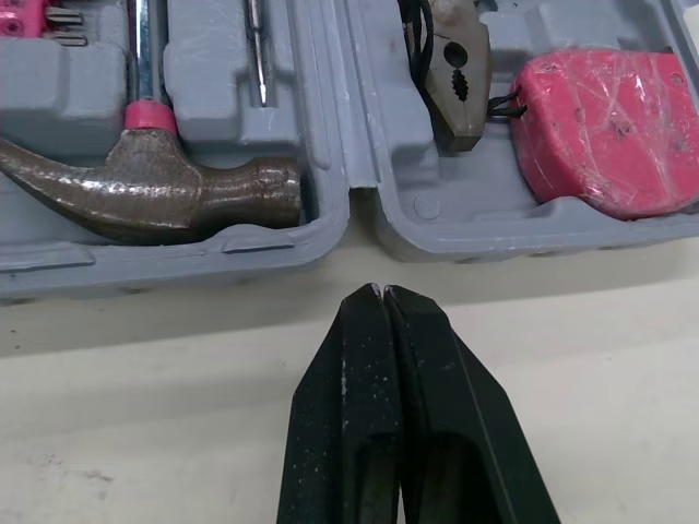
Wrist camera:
Operator: Please compute the straight-line distance between the surface at column 484, row 145 and the hammer at column 152, row 197. Measure in centimeters. Leave out the unit.
Robot: 10
Operator: What's the depth to the hammer at column 152, row 197 (centimeters)? Leave out the unit.
Robot: 10
Operator: closer to camera: the surface at column 62, row 249 or the tape measure at column 612, row 120?
Robot: surface at column 62, row 249
Operator: Can you tell how far the surface at column 504, row 185 is from the camera (centimeters)? Leave out the unit.
Robot: 13
Operator: How far off is the surface at column 674, row 119 from whoever took this picture (centimeters)? Leave out the unit.
Robot: 13
